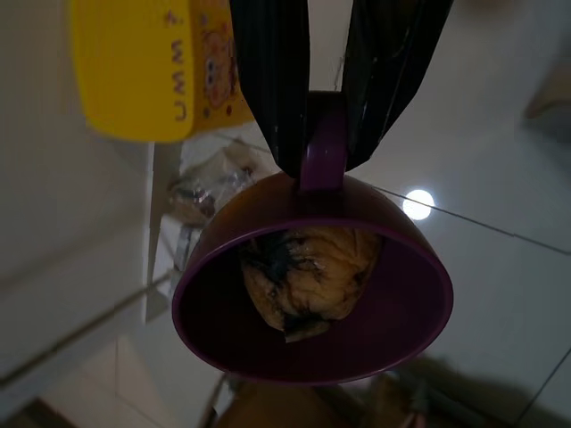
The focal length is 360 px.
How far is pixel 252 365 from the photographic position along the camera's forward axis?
0.15m

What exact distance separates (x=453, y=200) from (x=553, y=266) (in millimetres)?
193

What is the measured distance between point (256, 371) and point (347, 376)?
0.129 feet

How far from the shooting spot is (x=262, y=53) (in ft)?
0.22

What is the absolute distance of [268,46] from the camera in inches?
2.63

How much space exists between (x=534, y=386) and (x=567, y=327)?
0.481 ft

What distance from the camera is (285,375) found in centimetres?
15.4

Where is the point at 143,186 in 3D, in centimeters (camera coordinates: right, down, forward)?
(-33.4, -7.2, 84.2)

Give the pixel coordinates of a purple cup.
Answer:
(406,299)

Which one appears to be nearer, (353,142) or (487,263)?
(353,142)

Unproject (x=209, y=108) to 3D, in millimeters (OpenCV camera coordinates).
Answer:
(-102, -148, 484)

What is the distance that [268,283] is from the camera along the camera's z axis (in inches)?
5.38

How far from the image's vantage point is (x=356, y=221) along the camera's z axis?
0.281 ft

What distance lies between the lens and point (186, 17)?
41.3 centimetres

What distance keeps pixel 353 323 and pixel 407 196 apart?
556mm

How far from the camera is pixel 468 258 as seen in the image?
2.130ft

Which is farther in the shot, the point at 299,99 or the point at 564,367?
the point at 564,367

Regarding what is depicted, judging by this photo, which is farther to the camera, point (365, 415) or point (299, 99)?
point (365, 415)
